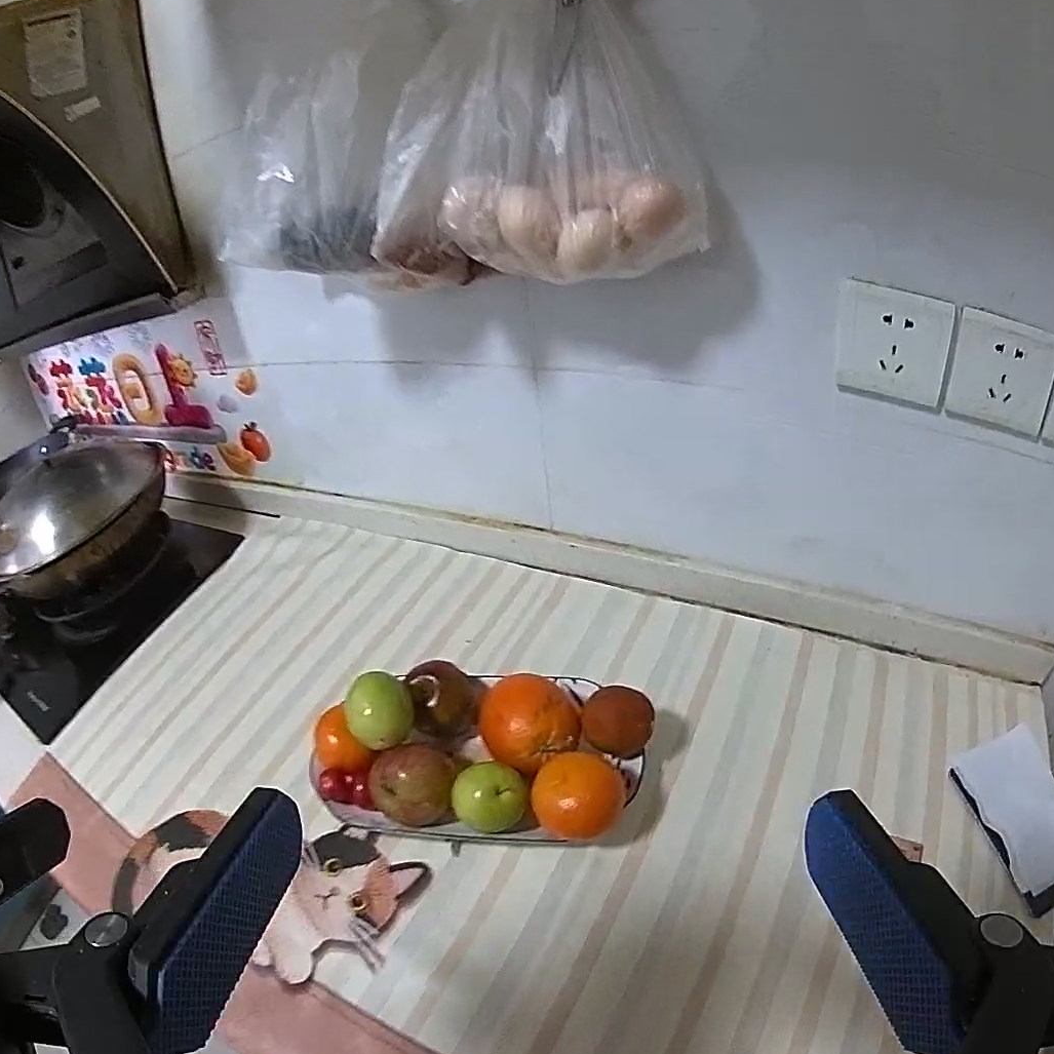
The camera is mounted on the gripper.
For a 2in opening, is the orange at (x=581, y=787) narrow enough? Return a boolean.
False

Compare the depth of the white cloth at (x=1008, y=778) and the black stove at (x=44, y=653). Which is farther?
I think the black stove.

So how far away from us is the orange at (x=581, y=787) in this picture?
41.7cm, roughly.

